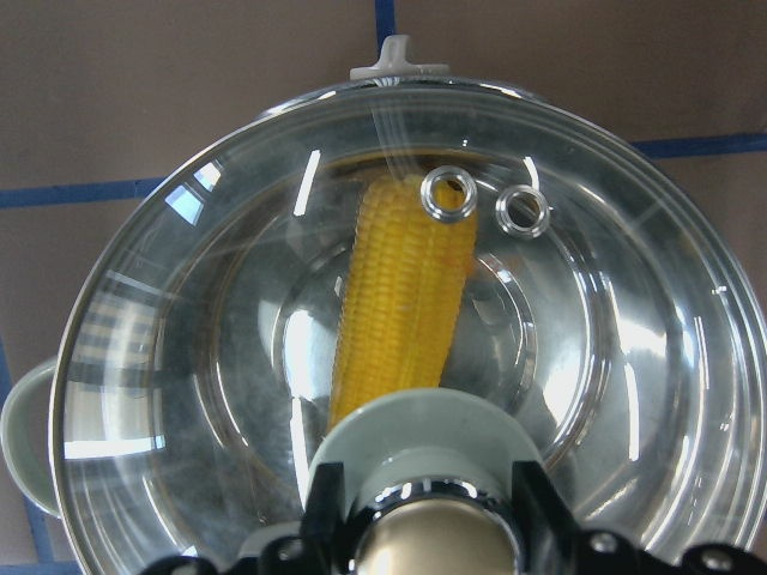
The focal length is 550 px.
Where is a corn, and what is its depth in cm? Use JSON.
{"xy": [411, 258], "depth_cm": 21.9}
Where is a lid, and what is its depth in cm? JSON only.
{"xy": [573, 296], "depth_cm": 26.2}
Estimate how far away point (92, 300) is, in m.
0.17
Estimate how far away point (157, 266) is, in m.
0.18
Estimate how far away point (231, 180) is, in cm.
18.3
